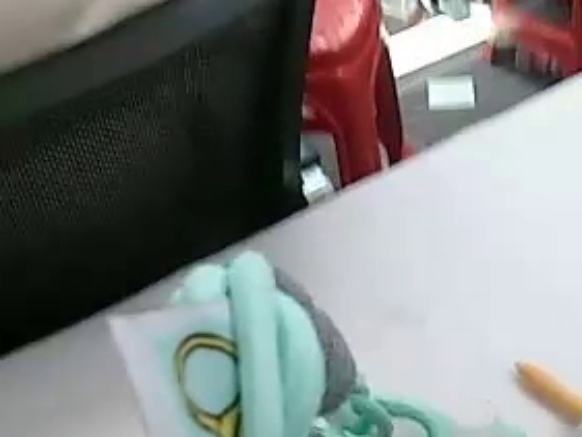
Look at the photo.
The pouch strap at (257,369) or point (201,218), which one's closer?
I'd say the pouch strap at (257,369).
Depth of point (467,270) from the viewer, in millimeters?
561 millimeters.
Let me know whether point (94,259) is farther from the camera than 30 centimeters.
Yes
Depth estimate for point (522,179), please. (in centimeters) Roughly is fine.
The depth is 61 centimeters.
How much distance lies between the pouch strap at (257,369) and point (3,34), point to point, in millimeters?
It's about 478 millimeters.
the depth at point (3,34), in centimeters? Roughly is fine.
Point (3,34) sits about 56 centimeters away.
